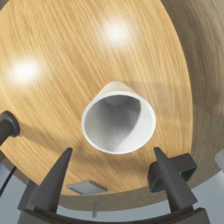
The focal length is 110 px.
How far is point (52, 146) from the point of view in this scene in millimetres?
261

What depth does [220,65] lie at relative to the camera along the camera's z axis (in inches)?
10.98

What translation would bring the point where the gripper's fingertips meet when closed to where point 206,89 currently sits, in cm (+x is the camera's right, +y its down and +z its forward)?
(57.8, -18.9, 33.8)

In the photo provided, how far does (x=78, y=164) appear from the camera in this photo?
294mm

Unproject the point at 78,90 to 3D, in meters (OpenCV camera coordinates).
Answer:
(-0.064, -0.040, 0.192)

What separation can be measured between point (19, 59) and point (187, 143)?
0.491 metres

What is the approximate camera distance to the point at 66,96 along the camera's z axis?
0.197 metres

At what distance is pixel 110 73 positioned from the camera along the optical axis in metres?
0.178

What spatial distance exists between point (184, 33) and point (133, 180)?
81.6 cm

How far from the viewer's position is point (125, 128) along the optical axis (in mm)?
144

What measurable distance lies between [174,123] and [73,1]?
0.338 meters

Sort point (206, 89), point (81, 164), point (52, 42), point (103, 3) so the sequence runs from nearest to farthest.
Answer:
point (103, 3)
point (52, 42)
point (81, 164)
point (206, 89)

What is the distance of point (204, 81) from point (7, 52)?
881 millimetres

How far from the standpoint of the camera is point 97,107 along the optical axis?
0.488 ft

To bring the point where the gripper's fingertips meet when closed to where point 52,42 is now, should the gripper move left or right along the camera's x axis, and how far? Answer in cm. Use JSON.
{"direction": "left", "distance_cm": 11.3}

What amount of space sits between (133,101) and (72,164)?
279 mm

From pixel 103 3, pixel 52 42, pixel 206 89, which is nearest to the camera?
pixel 103 3

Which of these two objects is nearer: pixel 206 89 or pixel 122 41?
pixel 122 41

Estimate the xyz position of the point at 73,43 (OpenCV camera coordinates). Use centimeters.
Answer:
(-6.8, -12.0, 15.3)

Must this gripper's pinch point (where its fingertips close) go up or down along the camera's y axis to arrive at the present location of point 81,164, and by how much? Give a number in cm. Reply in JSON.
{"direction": "down", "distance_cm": 11.1}

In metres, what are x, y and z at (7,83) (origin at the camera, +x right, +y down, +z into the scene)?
(-0.273, -0.075, 0.177)

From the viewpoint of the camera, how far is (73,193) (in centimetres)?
43.1

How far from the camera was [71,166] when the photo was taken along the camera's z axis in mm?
301

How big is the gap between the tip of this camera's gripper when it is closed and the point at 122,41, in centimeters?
16.9

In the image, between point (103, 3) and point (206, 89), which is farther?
point (206, 89)

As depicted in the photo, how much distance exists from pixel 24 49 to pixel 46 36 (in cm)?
6.4

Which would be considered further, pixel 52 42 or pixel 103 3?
pixel 52 42
